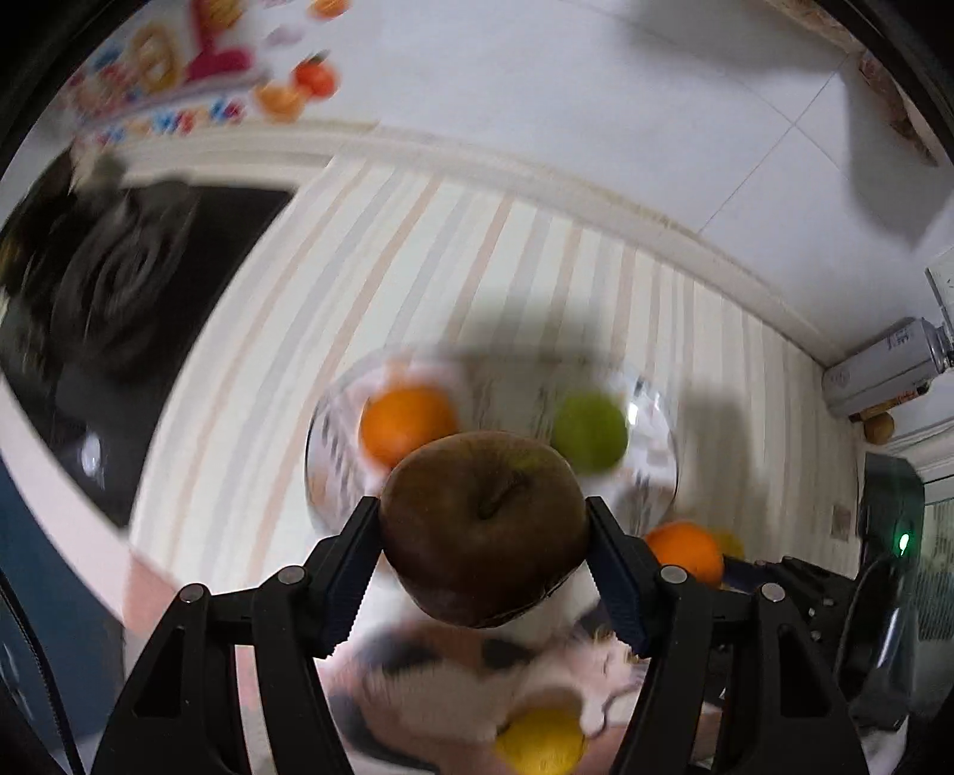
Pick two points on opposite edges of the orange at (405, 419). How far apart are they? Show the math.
Actual size ≈ 6.1 cm
Edge pixels: (362, 444), (448, 396)
Apparent size = √((448 - 362)² + (444 - 396)²) = 98 px
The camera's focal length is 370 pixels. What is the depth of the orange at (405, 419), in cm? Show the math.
Depth = focal length · actual size / apparent size = 370 · 6.1 / 98 = 23.0 cm
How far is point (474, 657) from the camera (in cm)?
22.9
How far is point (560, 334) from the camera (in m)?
0.31
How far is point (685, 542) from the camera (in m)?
0.17
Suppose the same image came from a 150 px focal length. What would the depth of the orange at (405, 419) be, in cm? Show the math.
Depth = focal length · actual size / apparent size = 150 · 6.1 / 98 = 9.3 cm
